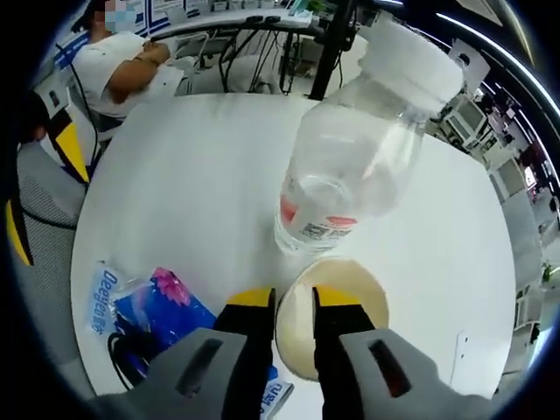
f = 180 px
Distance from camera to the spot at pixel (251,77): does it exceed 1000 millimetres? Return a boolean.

False

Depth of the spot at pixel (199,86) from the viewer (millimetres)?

525 millimetres.

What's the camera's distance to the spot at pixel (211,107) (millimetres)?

249 millimetres.

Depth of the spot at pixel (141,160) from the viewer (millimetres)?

186 millimetres.

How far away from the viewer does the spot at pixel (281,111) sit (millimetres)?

265 millimetres.

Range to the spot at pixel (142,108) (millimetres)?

232 millimetres.

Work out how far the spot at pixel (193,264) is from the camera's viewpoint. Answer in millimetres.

149 millimetres.

